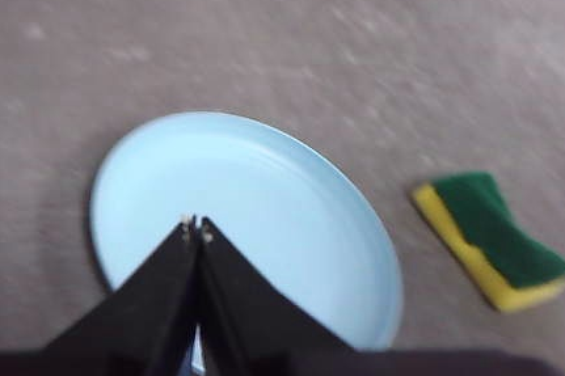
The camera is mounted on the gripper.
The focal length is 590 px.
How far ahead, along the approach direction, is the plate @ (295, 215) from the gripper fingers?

25.5 centimeters

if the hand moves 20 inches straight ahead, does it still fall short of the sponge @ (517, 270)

no

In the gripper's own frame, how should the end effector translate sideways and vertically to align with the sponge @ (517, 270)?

23.1 centimeters right and 18.2 centimeters down

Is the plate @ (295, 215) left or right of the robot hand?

right

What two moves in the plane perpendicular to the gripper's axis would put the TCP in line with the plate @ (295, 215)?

7.0 centimeters right and 14.1 centimeters down

